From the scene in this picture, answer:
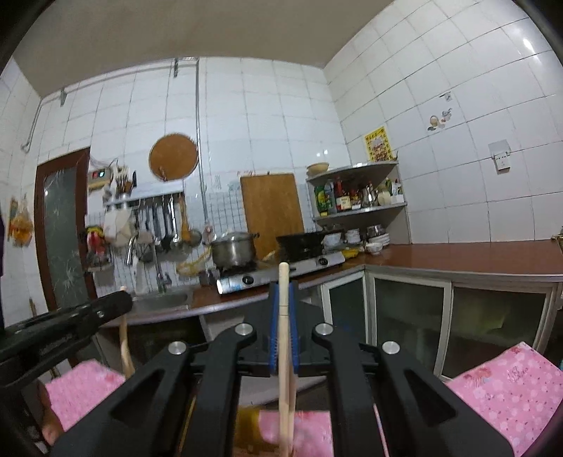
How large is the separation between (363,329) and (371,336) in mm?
71

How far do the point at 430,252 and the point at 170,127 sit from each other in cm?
195.5

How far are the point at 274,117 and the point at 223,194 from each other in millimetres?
818

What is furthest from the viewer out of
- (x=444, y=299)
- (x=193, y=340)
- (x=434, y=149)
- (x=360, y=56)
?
(x=360, y=56)

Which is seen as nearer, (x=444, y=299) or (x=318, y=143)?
(x=444, y=299)

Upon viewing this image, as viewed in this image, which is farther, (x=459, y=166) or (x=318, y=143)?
(x=318, y=143)

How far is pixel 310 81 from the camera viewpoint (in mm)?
1859

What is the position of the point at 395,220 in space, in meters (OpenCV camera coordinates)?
(0.898, -0.080, 1.560)

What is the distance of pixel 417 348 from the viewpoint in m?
0.87

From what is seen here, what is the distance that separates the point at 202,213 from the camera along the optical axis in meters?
1.41

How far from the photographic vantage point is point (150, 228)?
124.0cm

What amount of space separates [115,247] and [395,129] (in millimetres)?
2226

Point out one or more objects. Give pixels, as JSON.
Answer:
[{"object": "holder", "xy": [247, 427]}, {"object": "pink cloth", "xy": [510, 383]}]

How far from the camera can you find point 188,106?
1.39 metres

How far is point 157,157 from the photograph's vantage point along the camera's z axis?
1.29 m

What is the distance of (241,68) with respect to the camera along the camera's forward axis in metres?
1.58

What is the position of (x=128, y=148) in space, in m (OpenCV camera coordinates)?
(-1.126, -0.603, 1.213)

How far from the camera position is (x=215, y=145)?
147.1 centimetres
